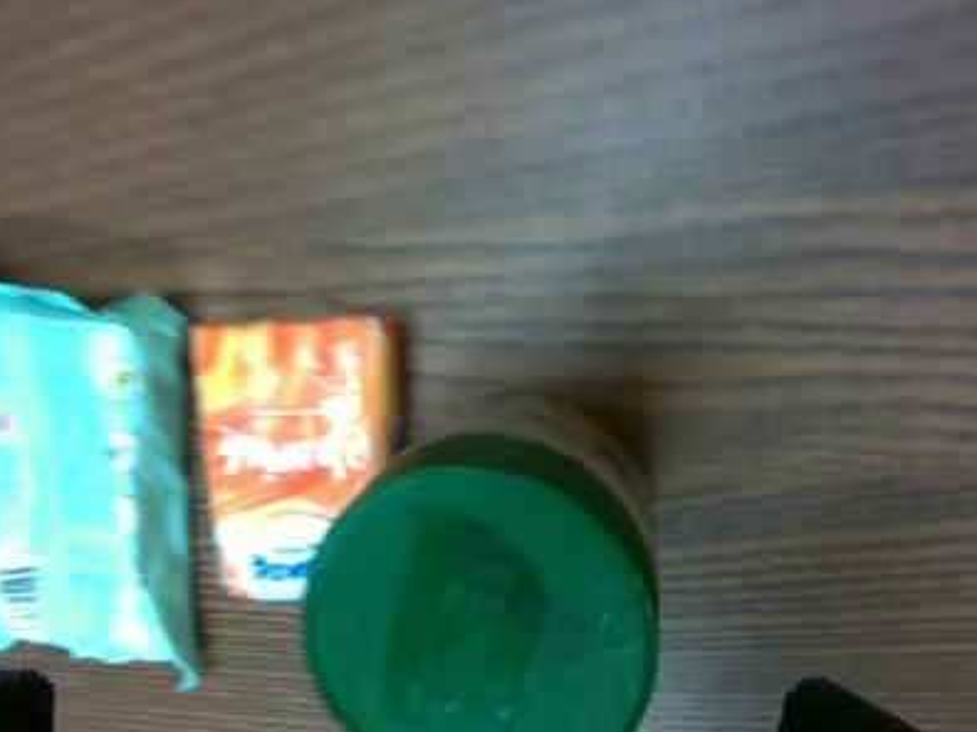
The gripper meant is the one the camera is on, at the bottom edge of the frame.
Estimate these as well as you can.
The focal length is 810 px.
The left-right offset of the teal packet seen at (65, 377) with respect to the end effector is ten centimetres left.
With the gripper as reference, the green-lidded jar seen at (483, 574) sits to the right.
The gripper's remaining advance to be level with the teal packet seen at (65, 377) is thirteen centimetres.
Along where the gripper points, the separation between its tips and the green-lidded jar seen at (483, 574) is five centimetres.
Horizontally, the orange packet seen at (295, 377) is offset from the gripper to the left.
